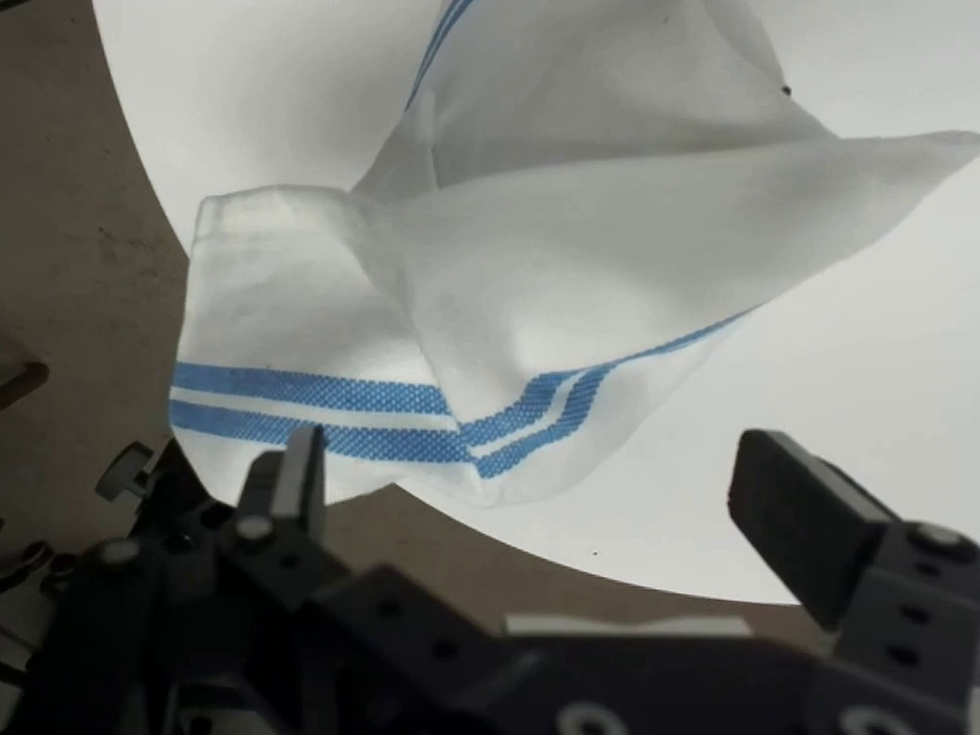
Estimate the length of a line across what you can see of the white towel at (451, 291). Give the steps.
Actual span ≈ 22.0 cm
Edges: (209, 489), (765, 37)
Apparent span = sqrt((765 - 209)^2 + (489 - 37)^2) = 717 px
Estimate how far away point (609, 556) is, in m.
0.610
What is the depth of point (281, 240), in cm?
26.5
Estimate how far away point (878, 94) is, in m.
0.394
